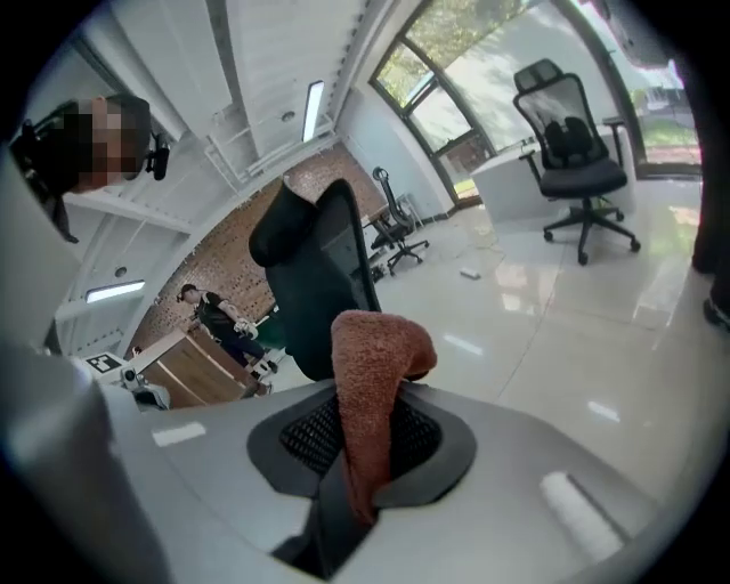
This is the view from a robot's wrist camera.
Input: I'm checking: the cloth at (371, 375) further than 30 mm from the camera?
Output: Yes.
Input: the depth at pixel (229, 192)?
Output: 235.7 cm.
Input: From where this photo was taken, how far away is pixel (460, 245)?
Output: 164.9 cm.
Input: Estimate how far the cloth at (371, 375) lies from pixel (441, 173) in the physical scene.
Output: 324.7 cm.
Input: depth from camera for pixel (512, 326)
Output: 70.3 cm.
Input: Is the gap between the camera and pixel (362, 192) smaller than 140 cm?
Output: No.
